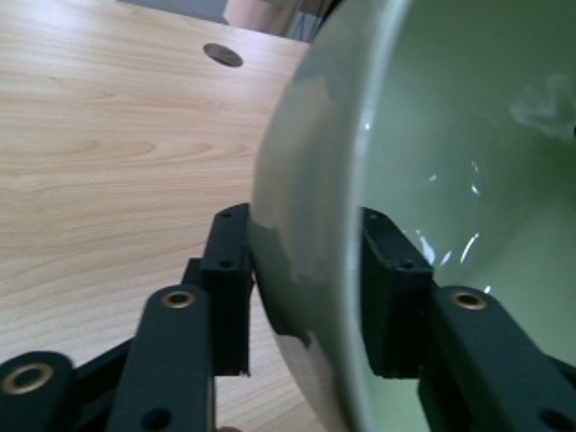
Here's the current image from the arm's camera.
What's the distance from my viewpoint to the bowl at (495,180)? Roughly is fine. Around 0.14 m
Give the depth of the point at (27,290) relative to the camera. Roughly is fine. Around 0.19 m
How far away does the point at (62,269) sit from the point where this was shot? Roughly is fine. Around 0.20 m
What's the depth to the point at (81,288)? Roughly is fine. Around 0.20 m
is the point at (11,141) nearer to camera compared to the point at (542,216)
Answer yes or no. No
